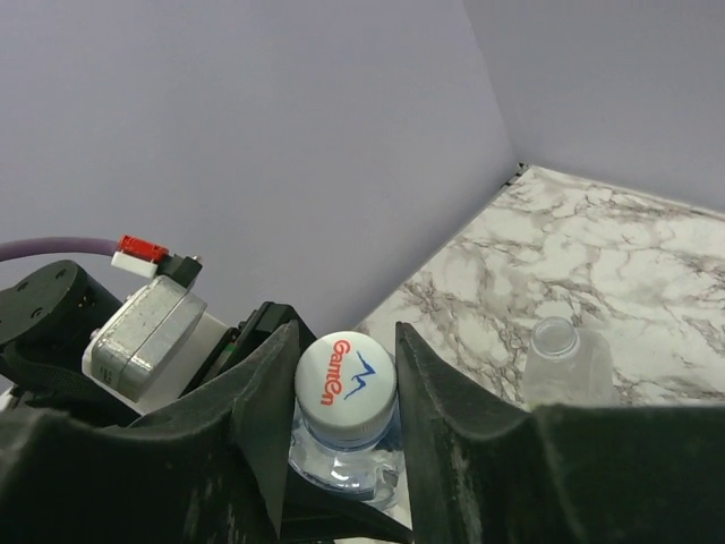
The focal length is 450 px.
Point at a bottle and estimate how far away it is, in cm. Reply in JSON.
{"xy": [568, 371], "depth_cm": 39.6}
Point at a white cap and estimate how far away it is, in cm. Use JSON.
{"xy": [346, 384], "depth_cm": 13.5}
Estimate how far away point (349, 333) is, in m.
0.14
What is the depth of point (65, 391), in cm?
22.5
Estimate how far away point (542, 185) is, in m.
0.85
